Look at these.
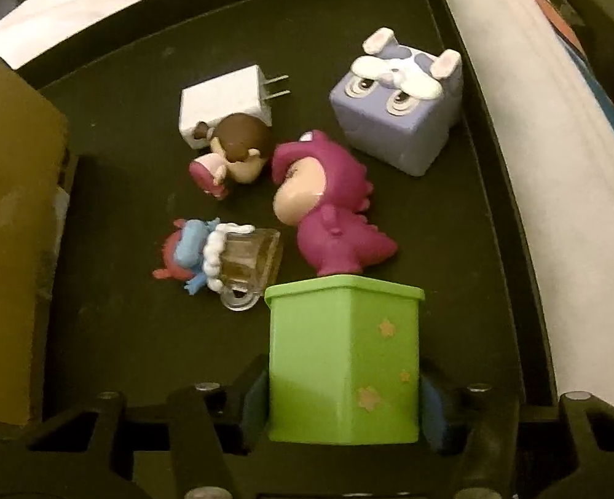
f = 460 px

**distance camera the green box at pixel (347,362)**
The distance from the camera to the green box at pixel (347,362) is 11.0 cm.

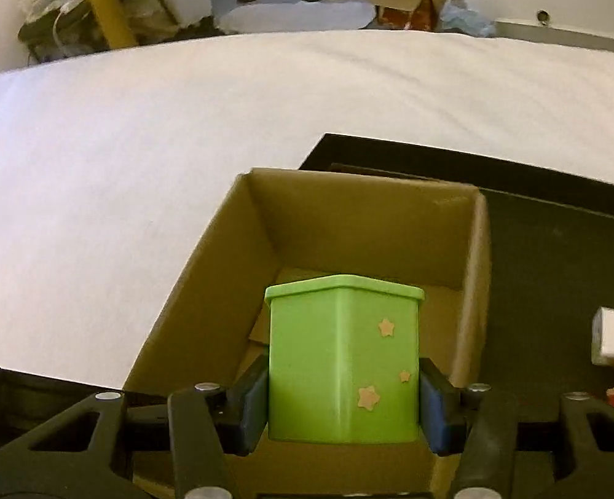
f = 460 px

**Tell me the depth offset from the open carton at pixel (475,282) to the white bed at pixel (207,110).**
With the open carton at pixel (475,282) set to zero depth, the white bed at pixel (207,110) sits at 32.5 cm.

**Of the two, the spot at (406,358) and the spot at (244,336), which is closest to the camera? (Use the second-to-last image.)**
Of the spot at (406,358) and the spot at (244,336), the shallower in depth is the spot at (406,358).

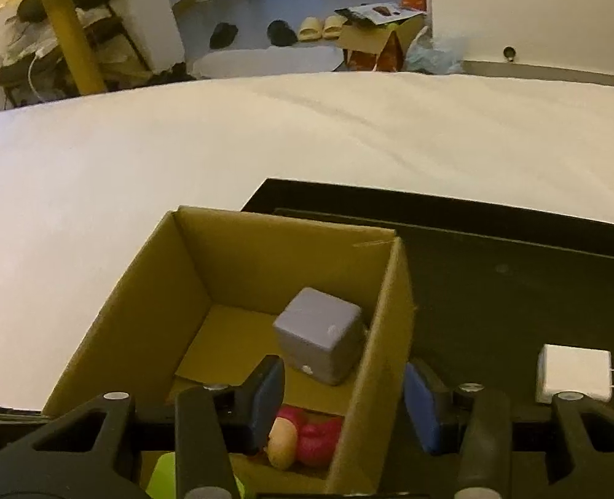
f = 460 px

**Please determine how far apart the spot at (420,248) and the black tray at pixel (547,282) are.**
The spot at (420,248) and the black tray at pixel (547,282) sit about 10.6 cm from each other.

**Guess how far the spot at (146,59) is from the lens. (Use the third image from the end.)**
Looking through the camera, the spot at (146,59) is about 31.1 cm away.

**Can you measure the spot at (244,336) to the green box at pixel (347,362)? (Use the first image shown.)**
The real-world distance between the spot at (244,336) and the green box at pixel (347,362) is approximately 9.2 cm.

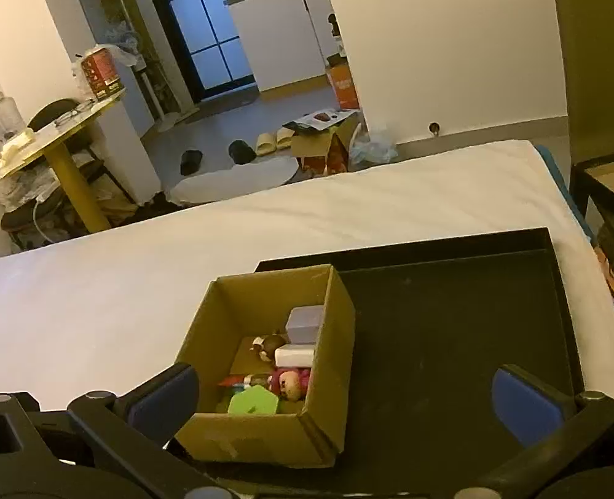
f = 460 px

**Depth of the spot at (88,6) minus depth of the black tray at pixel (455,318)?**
Behind the black tray at pixel (455,318), at a greater camera distance, sits the spot at (88,6), by 233.7 cm.

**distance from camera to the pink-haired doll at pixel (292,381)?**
Measured from the camera, the pink-haired doll at pixel (292,381) is 46.0 cm away.

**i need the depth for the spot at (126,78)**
The depth of the spot at (126,78) is 292.5 cm.

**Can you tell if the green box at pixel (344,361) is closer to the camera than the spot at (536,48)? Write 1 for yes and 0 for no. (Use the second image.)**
1

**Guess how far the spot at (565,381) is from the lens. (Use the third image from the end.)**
The depth of the spot at (565,381) is 25.7 cm.

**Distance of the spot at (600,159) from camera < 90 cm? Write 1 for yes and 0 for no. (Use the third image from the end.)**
1

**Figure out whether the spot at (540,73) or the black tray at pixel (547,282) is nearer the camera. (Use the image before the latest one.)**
Of the black tray at pixel (547,282) and the spot at (540,73), the one in front from the camera's view is the black tray at pixel (547,282).

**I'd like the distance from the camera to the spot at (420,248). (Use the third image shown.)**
The camera depth at the spot at (420,248) is 36.4 cm.

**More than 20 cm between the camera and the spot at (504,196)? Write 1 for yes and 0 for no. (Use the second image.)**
1

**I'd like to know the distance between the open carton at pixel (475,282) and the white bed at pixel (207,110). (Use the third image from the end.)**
The direct distance between the open carton at pixel (475,282) and the white bed at pixel (207,110) works out to 42.7 cm.

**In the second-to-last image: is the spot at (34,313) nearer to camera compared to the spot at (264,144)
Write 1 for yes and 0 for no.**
1

